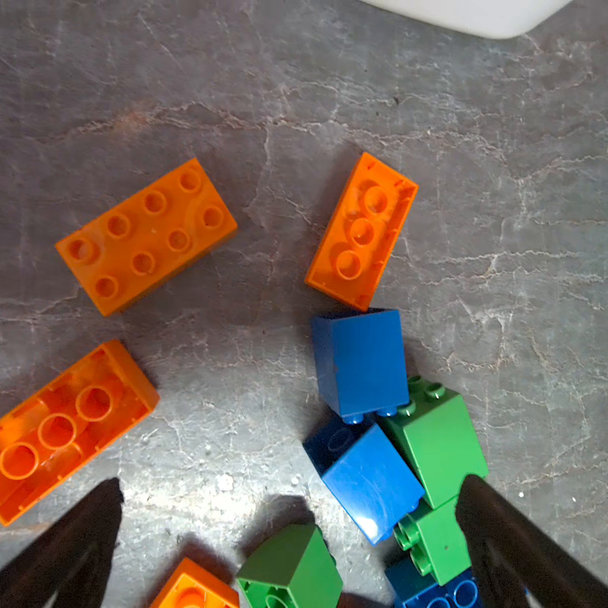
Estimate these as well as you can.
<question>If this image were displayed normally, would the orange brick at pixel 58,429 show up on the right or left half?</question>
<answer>left</answer>
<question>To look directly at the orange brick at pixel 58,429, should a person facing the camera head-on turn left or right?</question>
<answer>right</answer>
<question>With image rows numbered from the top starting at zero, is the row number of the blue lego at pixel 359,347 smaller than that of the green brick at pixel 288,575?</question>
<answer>yes</answer>
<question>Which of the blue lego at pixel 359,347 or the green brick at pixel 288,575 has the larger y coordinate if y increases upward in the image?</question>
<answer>the blue lego</answer>
